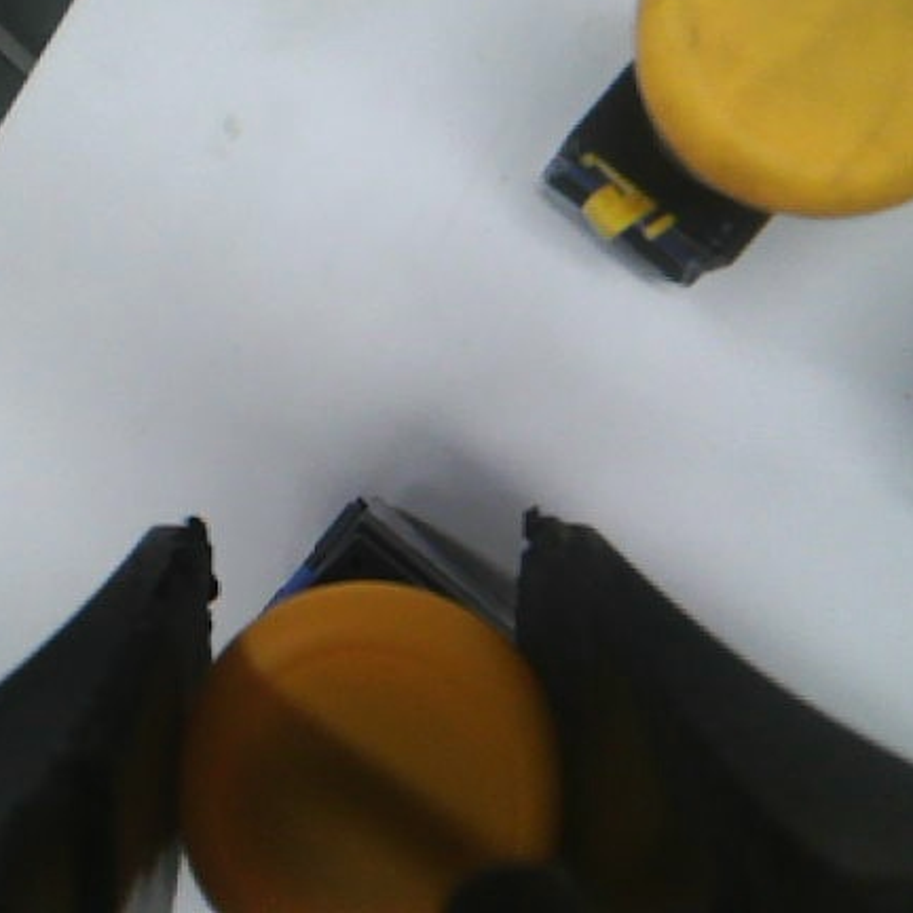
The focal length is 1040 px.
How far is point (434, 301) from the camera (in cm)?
18.1
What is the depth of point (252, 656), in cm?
9.7
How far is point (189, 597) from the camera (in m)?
0.097
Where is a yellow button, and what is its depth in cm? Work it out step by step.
Pixel: (368, 753)
Edges: (184, 747), (554, 747)
Size in the image = 554 − 184 = 370 px
Actual size ≈ 3.4 cm
Distance from the camera = focal length × actual size / size in the image = 1040 × 3.4 / 370 = 9.6 cm
